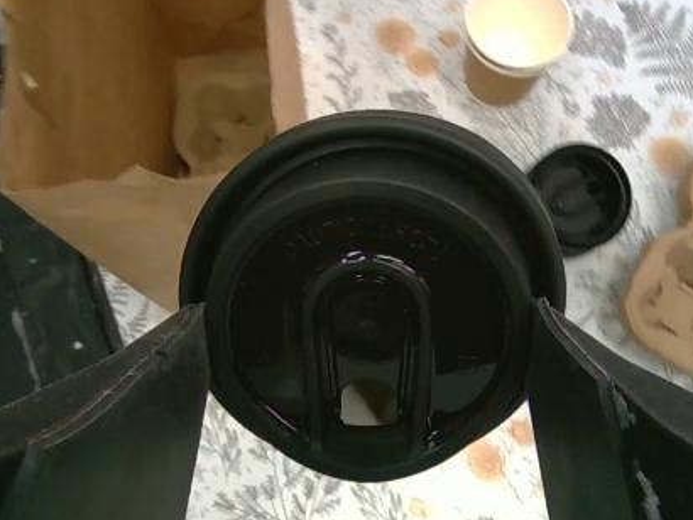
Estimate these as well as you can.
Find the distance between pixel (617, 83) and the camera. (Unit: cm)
62.4
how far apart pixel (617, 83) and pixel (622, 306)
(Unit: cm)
23.8
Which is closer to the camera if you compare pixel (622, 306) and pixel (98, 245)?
pixel (98, 245)
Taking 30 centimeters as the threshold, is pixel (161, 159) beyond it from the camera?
yes
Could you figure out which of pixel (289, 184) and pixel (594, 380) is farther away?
pixel (289, 184)
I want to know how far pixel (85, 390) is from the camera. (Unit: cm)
9.7
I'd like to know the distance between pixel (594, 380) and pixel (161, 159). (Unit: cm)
49.7
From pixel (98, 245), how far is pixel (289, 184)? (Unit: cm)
22.6
